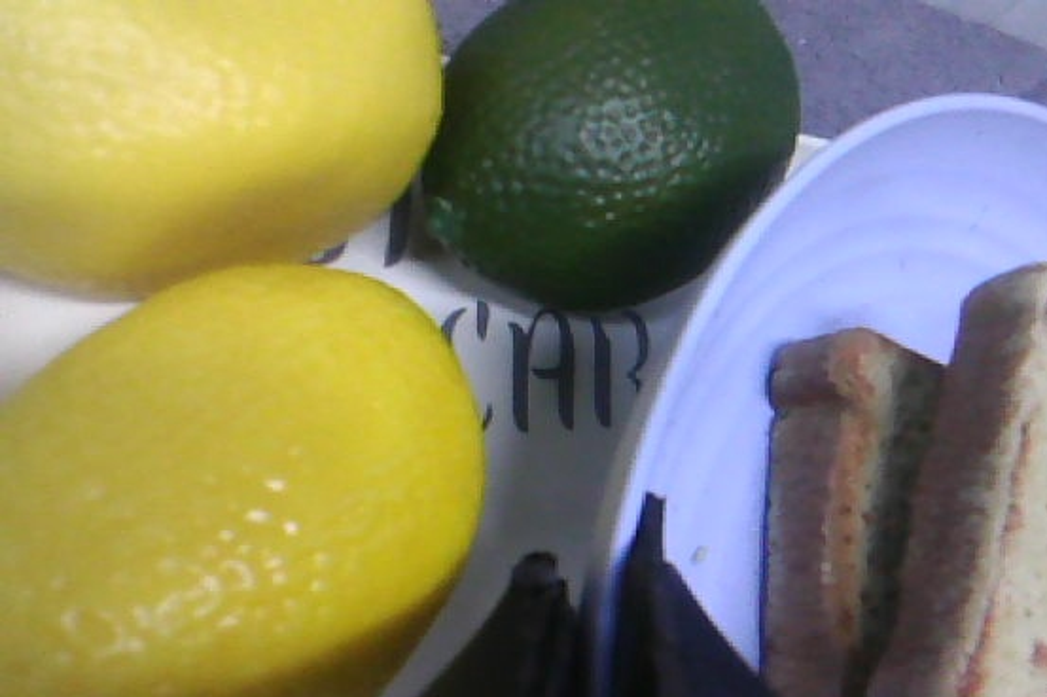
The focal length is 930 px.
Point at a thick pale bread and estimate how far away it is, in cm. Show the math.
Pixel: (852, 396)
Edges: (767, 517), (902, 544)
Apparent span = √((902 - 767)² + (544 - 517)²) = 138 px
True span ≈ 2.5 cm
Distance from the camera = focal length · true span / apparent span = 930 · 2.5 / 138 = 16.8 cm
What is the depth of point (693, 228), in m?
0.181
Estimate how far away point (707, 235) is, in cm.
18.4
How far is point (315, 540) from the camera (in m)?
0.110
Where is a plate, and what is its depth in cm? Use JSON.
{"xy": [953, 190], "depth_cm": 19.0}
